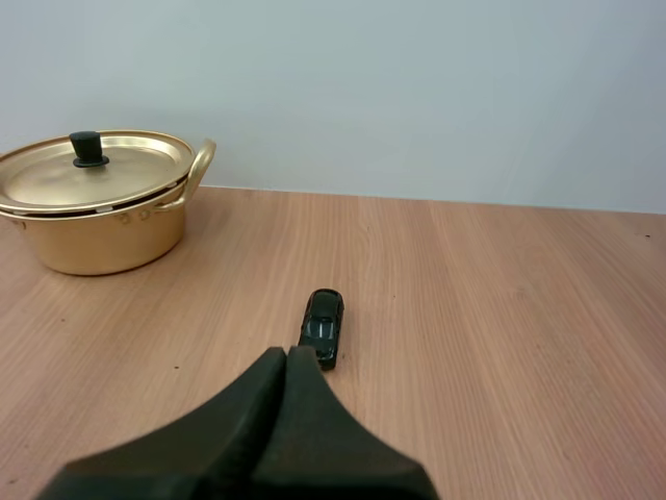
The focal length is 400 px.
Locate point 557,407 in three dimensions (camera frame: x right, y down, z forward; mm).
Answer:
(142, 98, 256)

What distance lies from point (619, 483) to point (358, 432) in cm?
23.3

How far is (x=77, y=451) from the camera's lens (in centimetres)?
21.8

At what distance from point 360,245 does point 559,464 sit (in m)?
0.238

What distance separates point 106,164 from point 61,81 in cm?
16.6

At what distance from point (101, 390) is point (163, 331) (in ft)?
0.182

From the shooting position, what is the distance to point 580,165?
0.457 metres

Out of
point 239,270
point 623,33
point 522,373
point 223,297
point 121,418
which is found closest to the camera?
point 121,418

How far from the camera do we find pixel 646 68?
0.397 metres

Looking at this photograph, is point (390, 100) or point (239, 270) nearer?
point (239, 270)

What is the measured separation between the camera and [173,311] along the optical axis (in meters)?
0.310

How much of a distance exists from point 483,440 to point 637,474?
0.083 m

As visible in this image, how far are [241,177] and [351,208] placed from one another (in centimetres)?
13.7

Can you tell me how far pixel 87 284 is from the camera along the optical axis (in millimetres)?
330

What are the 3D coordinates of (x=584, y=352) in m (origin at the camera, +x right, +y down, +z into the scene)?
(0.184, 0.073, 0.296)

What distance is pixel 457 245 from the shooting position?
0.408m

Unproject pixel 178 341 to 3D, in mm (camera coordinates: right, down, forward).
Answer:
(-112, 62, 286)

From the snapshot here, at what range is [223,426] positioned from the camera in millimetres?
67

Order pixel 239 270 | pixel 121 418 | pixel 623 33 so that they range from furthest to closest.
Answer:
pixel 623 33
pixel 239 270
pixel 121 418

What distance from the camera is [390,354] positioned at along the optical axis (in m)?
0.285

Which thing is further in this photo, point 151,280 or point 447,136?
point 447,136

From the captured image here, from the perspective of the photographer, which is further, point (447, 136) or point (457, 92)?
point (447, 136)

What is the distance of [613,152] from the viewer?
447mm
